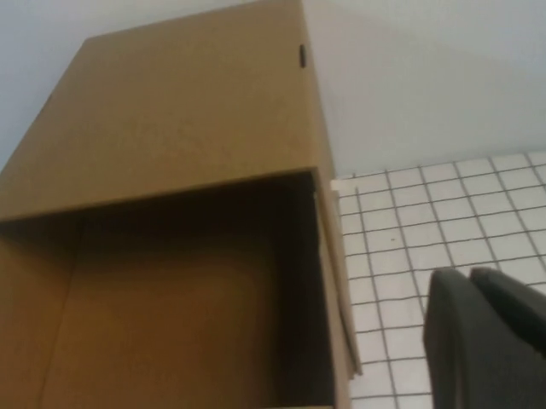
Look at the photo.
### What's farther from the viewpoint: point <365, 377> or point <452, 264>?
Point <452, 264> is deeper.

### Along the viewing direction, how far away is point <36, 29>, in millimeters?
About 645 millimetres from the camera.

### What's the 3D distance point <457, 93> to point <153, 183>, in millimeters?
Roughly 481 millimetres.

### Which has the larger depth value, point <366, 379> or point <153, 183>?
Point <366, 379> is further away.

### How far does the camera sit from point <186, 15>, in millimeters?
That's 636 millimetres.

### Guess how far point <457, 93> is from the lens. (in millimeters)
I'd say 702 millimetres.

